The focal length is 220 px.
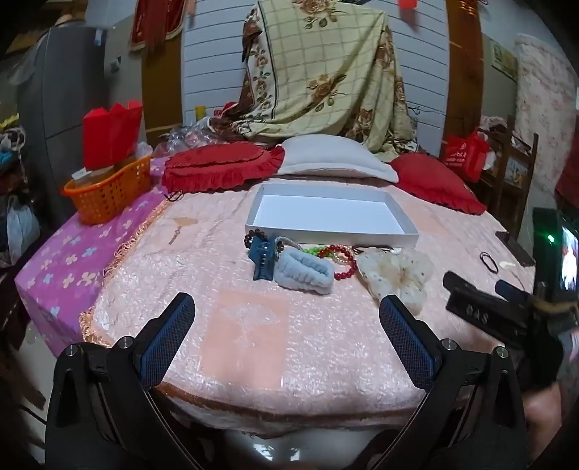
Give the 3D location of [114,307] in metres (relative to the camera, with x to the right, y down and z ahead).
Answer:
(-0.259, 0.107, 0.250)

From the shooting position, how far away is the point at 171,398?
180 millimetres

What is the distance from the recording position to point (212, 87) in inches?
43.86

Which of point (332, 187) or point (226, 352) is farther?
point (332, 187)

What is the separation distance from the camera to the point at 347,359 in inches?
8.64

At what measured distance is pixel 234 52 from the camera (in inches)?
38.81

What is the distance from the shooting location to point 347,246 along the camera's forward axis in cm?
39.5

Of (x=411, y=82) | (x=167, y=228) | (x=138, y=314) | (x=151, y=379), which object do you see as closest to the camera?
(x=151, y=379)

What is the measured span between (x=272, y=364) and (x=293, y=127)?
109.9 cm

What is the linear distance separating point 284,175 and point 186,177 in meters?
0.302

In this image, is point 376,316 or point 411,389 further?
point 376,316

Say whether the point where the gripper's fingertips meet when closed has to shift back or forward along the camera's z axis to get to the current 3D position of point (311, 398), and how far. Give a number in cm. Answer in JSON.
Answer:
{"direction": "forward", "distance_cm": 5.2}

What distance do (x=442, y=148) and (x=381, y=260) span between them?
144.4 centimetres

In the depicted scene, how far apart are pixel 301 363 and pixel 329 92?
121.3cm

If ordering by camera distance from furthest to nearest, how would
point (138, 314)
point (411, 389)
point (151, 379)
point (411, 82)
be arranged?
point (411, 82) → point (138, 314) → point (411, 389) → point (151, 379)

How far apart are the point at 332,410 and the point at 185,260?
1.028 ft

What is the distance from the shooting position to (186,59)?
98.4cm

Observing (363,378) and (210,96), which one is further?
(210,96)

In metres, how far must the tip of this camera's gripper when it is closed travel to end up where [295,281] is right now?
0.168

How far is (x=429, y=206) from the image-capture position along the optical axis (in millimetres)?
549

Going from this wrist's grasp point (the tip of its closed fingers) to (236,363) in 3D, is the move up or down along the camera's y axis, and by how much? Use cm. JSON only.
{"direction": "down", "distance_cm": 10.5}

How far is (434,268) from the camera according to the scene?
0.345 meters

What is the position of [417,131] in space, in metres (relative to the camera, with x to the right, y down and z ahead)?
(0.865, -0.696, 1.168)

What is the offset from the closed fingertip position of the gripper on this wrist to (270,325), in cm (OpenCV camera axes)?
(-2.0, 7.5, 12.9)

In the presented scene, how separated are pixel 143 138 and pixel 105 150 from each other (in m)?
1.132

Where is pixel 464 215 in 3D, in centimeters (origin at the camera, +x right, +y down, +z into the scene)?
(55.9, -6.6, 53.2)

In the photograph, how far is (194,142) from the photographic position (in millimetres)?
1017
